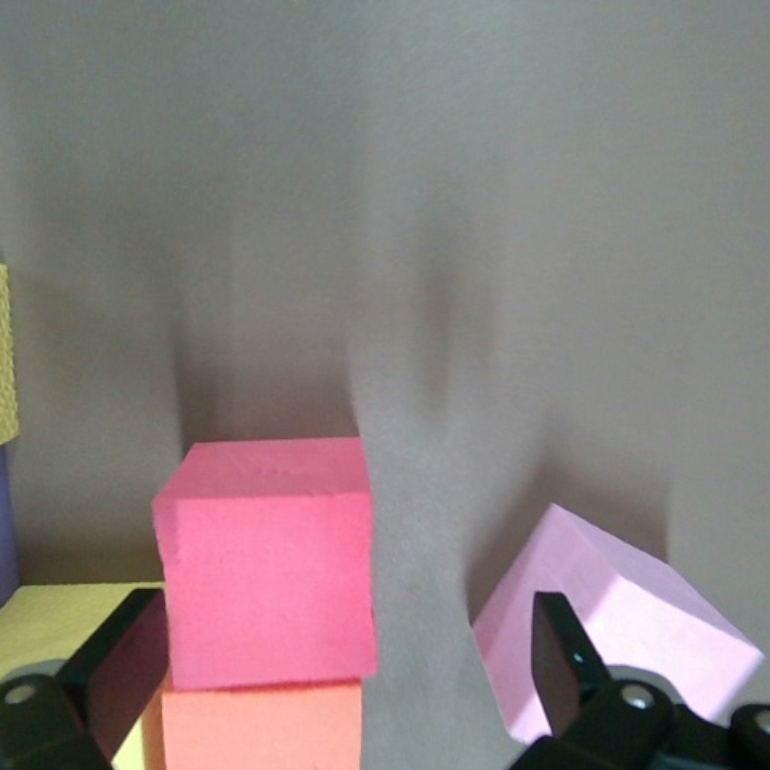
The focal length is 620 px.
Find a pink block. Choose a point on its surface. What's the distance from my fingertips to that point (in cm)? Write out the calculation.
Where the fingertips would meet: at (349, 627), depth ≈ 16.4 cm
Pink block: at (263, 522), depth ≈ 17.4 cm
Forward = object depth − fingertip depth = 17.4 − 16.4 = 1.0 cm
Right of the fingertips ≈ -2.4 cm
Down from the fingertips ≈ -2.6 cm
Straight-line distance = √(forward² + right² + down²) = √(1.0² + (-2.4)² + (-2.6)²) = 3.7 cm
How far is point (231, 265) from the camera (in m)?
0.22
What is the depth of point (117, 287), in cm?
21.4
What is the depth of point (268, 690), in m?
0.18
